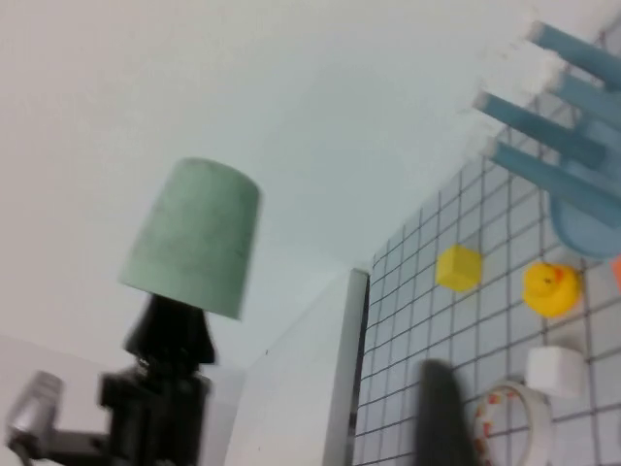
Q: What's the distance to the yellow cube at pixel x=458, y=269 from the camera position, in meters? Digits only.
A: 0.596
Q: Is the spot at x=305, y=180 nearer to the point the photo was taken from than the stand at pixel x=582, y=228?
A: No.
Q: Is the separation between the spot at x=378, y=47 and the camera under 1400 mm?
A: Yes.
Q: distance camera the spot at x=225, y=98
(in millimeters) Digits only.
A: 718
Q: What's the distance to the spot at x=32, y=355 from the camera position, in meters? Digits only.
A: 1.488
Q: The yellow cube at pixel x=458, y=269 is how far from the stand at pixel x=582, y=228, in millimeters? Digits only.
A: 143
